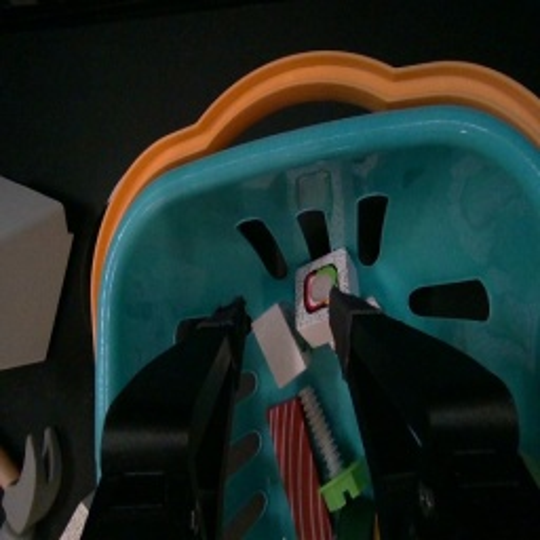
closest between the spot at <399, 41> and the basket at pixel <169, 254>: basket at pixel <169, 254>
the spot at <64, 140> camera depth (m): 0.328
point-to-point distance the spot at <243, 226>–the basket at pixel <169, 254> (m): 0.042
